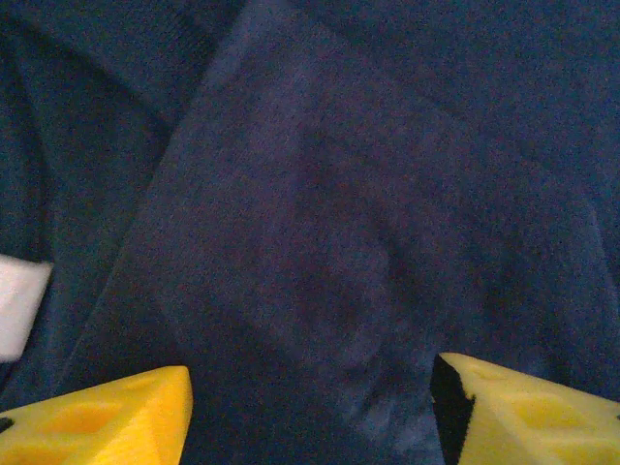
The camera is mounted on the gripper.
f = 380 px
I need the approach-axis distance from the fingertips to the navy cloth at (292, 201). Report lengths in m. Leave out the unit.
0.028
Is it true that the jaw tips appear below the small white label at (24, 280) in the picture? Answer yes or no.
Yes
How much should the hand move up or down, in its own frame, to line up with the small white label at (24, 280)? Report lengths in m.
up: 0.020
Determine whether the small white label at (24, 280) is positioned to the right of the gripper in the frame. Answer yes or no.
No
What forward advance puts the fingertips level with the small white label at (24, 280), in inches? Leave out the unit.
0.4
